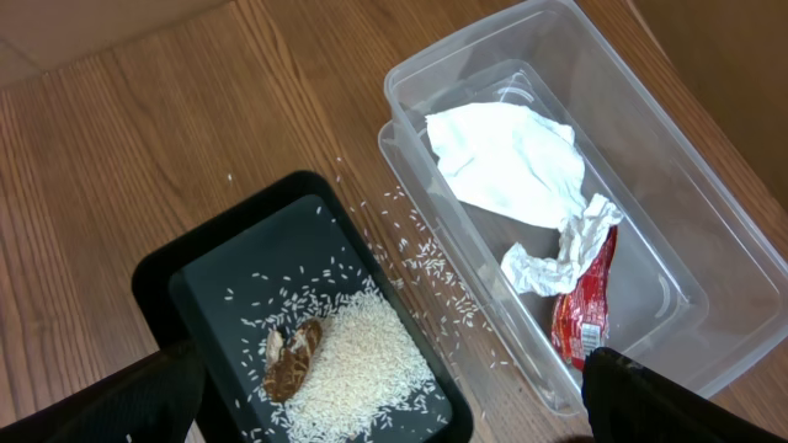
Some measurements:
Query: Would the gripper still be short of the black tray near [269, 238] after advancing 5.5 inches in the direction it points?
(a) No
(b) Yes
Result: b
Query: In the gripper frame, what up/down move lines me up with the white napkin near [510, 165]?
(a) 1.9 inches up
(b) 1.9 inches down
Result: b
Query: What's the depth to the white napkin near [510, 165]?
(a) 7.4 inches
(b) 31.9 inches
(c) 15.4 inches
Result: c
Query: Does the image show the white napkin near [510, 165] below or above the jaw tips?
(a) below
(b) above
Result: b
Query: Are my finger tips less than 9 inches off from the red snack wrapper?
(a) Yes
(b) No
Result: b
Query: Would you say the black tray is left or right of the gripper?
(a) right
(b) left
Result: b
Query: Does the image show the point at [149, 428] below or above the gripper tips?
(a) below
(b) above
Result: a
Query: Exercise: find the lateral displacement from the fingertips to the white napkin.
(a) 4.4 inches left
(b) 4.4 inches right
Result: b
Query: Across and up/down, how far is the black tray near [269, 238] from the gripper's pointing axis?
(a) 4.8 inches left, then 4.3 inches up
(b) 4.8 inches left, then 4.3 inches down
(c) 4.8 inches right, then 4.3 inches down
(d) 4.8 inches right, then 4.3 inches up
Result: b
